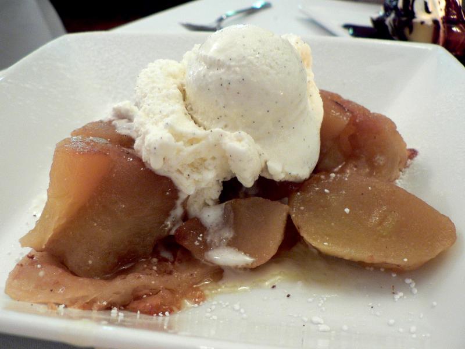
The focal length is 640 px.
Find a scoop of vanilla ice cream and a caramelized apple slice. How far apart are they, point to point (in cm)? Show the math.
Scoop of vanilla ice cream: pixel (228, 114), depth ≈ 21.4 cm
Caramelized apple slice: pixel (118, 290), depth ≈ 19.8 cm
Difference in the image plane ≈ 6.5 cm
Depth difference = 21.4 - 19.8 = 1.6 cm
Distance = √(difference in the image plane² + depth difference²) = √(6.5² + 1.6²) = 6.7 cm
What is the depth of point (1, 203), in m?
0.232
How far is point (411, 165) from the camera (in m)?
0.243
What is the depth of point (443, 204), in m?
0.218
